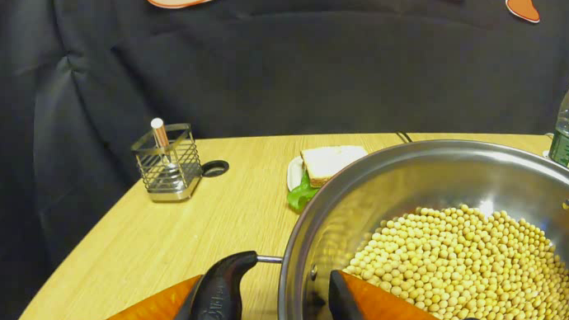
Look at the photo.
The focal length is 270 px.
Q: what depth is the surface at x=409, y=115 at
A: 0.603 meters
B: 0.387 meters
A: A
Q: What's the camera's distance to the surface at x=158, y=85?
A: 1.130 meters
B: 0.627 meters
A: B
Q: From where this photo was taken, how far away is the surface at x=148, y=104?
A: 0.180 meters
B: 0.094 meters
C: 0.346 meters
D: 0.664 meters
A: D
